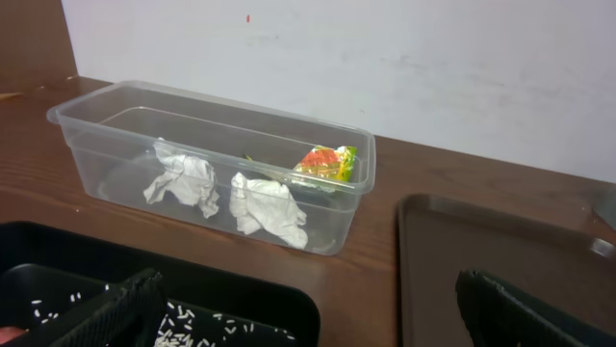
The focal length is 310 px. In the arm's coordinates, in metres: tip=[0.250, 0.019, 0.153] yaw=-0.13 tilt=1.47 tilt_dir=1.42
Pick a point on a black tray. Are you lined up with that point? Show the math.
Black tray: pixel (61, 264)
Where the gripper would land, going straight down: below the image
Error right in the image ≈ -0.183 m
Error up in the image ≈ 0.116 m
Image right, in the arm's axes = (cos(yaw), sin(yaw)) = (cos(-0.13), sin(-0.13)) = (0.992, -0.130)
Image up, in the arm's axes = (-sin(yaw), cos(yaw)) = (0.130, 0.992)
Move = error right * image right + error up * image up = -0.183 * (0.992, -0.130) + 0.116 * (0.130, 0.992) = (-0.166, 0.139) m
New position = tip + move = (0.250, 0.019) + (-0.166, 0.139) = (0.084, 0.158) m
Length of the move = sqrt((-0.166)^2 + 0.139^2) = 0.217 m
Lined up (within 0.02 m)? 0.217 >= 0.02, so no
